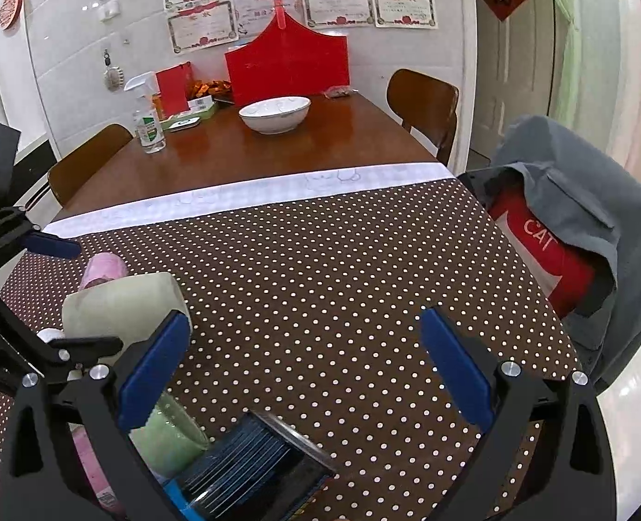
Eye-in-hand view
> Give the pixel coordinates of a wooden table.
[258, 152]
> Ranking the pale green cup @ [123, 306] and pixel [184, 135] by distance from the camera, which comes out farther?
That would be pixel [184, 135].
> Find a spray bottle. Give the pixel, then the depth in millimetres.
[147, 122], 572 millimeters
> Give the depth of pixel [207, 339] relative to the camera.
About 238 millimeters.
